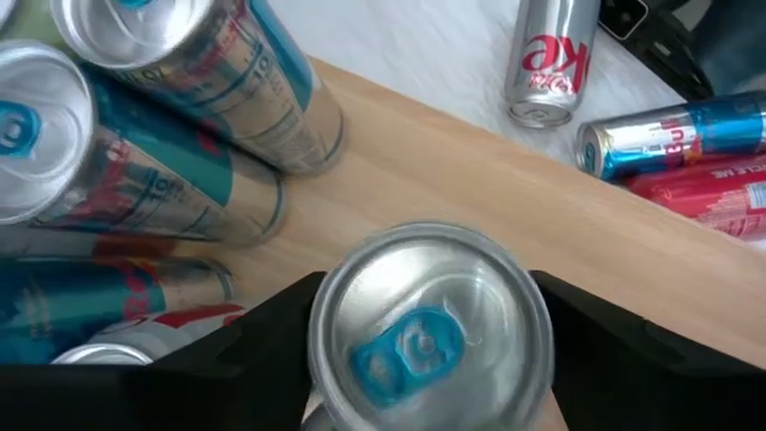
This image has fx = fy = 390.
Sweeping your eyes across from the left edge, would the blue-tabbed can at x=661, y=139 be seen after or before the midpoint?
after

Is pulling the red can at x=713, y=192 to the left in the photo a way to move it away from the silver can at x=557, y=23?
no

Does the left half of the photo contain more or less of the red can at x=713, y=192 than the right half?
less

